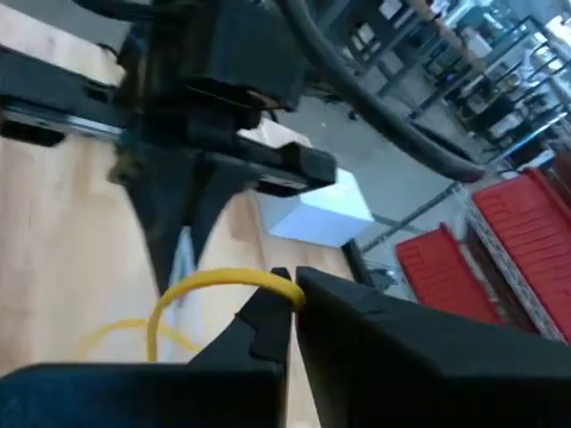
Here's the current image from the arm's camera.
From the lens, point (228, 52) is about 0.152m away.
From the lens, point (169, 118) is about 0.187m away.
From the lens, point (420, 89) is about 4.182m away.
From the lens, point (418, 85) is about 4.190m away.
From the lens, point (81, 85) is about 0.161m away.
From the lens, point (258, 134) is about 0.679m away.
